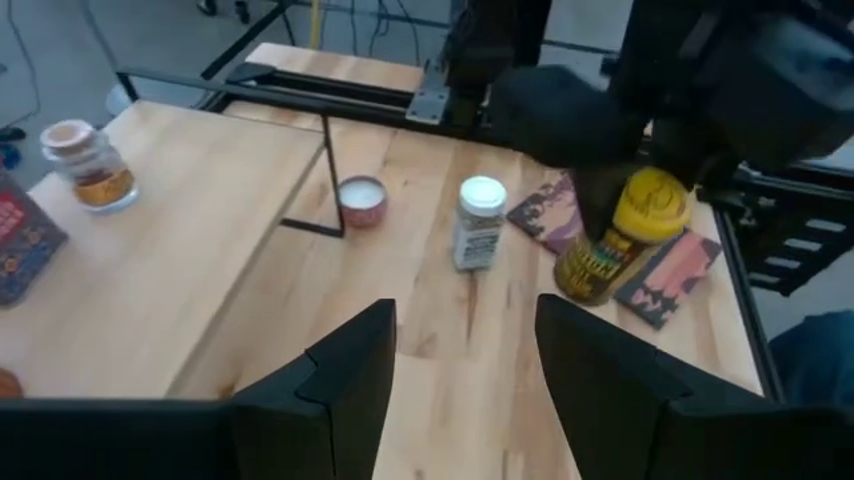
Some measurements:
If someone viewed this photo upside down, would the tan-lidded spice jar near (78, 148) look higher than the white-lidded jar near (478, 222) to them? No
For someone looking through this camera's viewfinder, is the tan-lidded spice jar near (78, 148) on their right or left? Left
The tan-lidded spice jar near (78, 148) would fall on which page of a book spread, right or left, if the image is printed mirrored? Right
